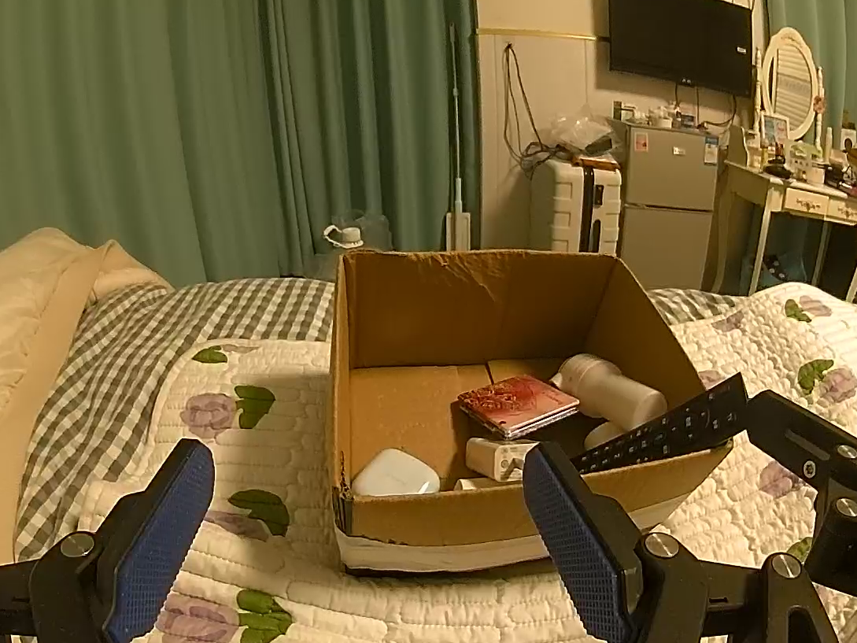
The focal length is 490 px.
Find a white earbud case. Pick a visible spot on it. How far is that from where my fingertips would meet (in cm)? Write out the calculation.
Where the fingertips would meet: pixel (365, 445), depth ≈ 13.1 cm
White earbud case: pixel (394, 474), depth ≈ 28.8 cm
Forward = object depth - fingertip depth = 28.8 - 13.1 = 15.7 cm
Right of the fingertips ≈ 1.8 cm
Down from the fingertips ≈ 6.1 cm
Total distance = √(forward² + right² + down²) = √(15.7² + 1.8² + 6.1²) = 16.9 cm
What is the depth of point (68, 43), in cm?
82.7
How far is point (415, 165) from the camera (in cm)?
206.3
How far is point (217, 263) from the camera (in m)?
1.61
